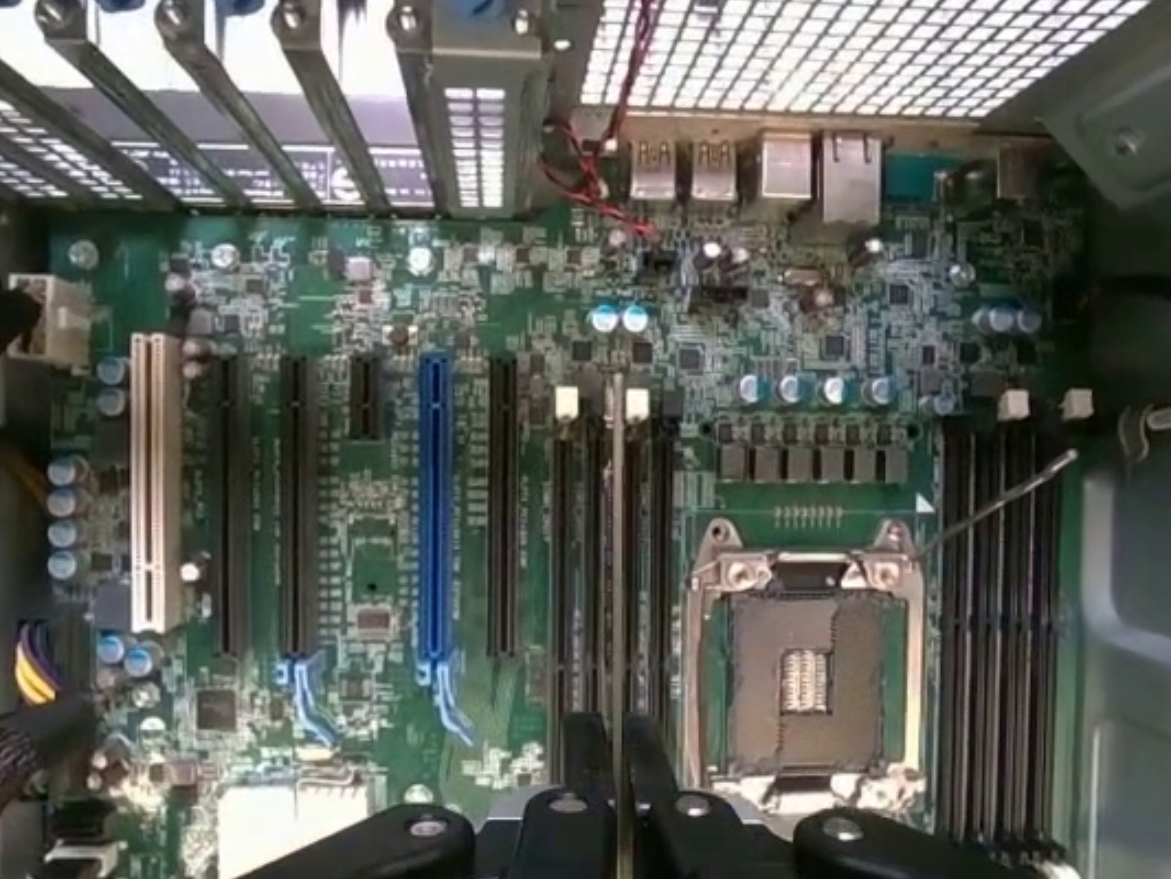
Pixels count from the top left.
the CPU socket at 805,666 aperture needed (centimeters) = 7.7
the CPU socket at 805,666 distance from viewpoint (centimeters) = 27.1
